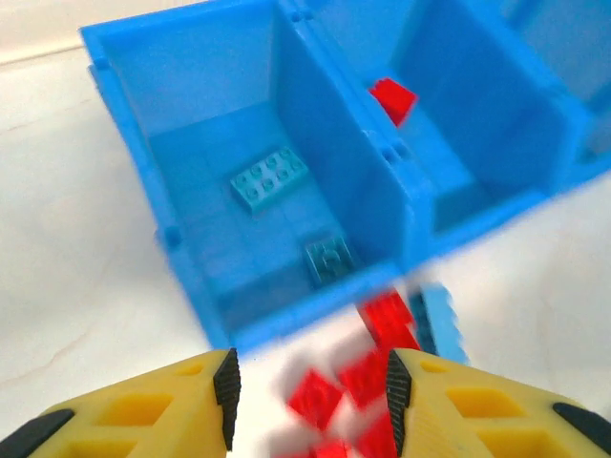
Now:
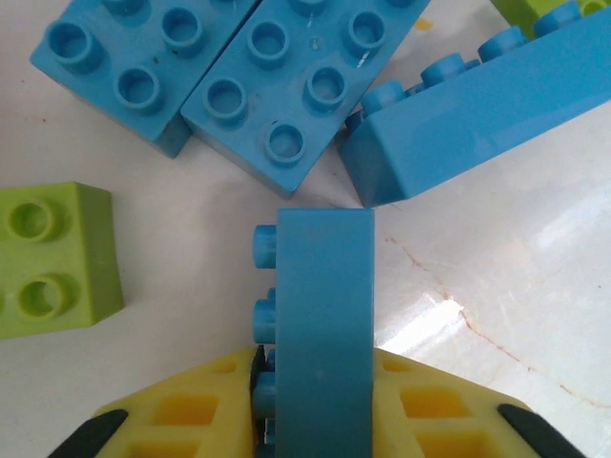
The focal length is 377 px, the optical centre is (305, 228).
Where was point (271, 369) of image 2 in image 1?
on the gripper
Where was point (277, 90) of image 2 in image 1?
out of view
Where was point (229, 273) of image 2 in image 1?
out of view
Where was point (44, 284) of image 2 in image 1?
out of view
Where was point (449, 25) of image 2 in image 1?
out of view
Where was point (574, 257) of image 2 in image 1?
out of view
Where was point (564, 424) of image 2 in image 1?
out of view
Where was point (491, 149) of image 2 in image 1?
out of view
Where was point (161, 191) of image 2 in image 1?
out of view
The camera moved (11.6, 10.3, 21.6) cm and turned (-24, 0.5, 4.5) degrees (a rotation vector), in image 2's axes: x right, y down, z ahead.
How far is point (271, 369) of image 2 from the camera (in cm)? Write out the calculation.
Same point in image 1: it moves with the camera, so can't triangulate
Depth by eye ~ 8.6 cm
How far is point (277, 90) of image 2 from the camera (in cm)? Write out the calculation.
Same point in image 1: out of view, so can't triangulate
Depth by eye ~ 8.4 cm
